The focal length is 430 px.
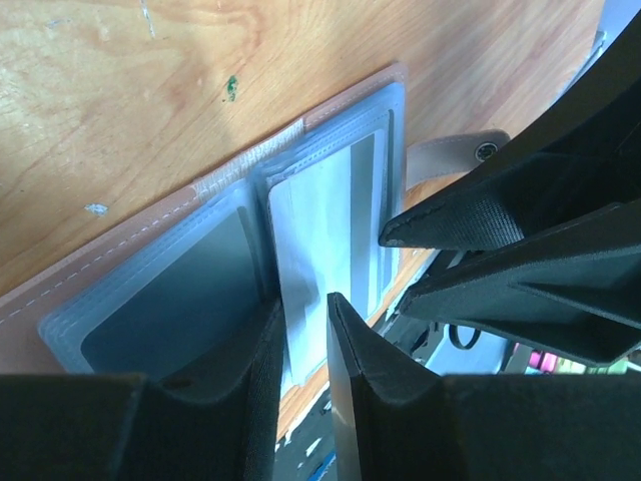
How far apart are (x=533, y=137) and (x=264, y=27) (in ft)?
0.343

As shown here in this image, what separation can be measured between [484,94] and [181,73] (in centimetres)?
20.6

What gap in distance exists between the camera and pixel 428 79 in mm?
190

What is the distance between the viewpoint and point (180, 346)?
0.385 ft

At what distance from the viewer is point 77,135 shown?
0.082 meters

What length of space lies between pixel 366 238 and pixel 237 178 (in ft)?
0.236

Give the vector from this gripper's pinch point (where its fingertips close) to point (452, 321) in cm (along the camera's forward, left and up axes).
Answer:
(0.7, -5.2, -0.9)

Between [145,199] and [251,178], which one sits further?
[251,178]

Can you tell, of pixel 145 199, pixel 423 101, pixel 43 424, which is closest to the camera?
pixel 43 424

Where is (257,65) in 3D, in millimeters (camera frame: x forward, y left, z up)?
(113, 16, 46)

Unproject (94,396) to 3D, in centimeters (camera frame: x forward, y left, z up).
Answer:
(3.2, 1.7, -1.2)

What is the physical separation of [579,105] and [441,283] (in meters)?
0.080

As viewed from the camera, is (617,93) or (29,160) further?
(617,93)

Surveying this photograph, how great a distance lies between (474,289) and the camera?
0.143 metres

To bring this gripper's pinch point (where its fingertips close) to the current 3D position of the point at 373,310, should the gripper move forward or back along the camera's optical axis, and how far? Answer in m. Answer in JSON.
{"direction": "forward", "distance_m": 0.064}

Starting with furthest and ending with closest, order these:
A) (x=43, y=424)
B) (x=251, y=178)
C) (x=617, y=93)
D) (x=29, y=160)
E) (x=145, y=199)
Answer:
(x=617, y=93) > (x=251, y=178) > (x=145, y=199) > (x=29, y=160) > (x=43, y=424)

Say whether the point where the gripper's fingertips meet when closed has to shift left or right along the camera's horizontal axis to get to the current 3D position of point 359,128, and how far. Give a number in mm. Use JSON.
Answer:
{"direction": "right", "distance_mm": 19}

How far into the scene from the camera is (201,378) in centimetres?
7.5

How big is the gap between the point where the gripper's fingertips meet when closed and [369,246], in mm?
43

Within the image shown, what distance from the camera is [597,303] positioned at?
145 millimetres

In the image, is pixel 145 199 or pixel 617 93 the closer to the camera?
pixel 145 199

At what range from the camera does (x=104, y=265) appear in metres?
0.096

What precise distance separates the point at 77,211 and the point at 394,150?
122 mm

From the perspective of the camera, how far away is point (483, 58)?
232 millimetres

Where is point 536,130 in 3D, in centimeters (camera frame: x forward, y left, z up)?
(15.9, -7.8, 4.0)

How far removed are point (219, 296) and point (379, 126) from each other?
0.085 m

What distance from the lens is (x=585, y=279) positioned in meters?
0.144
